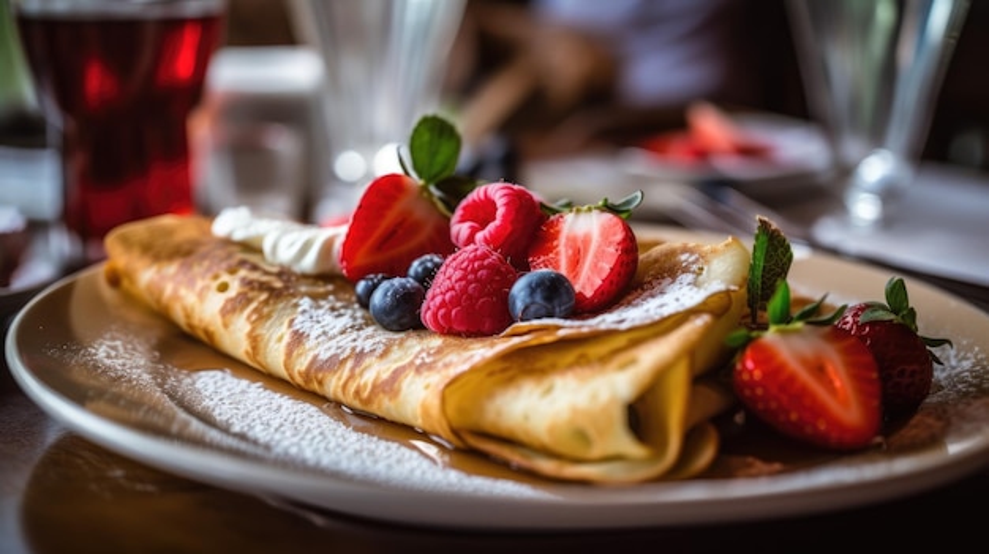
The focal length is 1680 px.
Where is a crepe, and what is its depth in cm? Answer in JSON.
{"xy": [455, 381], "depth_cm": 40.3}
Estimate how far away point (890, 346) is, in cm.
42.3
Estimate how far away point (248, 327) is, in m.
0.47
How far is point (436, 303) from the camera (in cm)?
44.5
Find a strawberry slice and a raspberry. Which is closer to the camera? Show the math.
Strawberry slice: pixel (808, 376), depth: about 39.6 cm
Raspberry: pixel (470, 294), depth: about 44.1 cm
Depths: 39.6 < 44.1
Closer: strawberry slice
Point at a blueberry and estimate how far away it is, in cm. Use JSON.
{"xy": [541, 295], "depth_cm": 42.9}
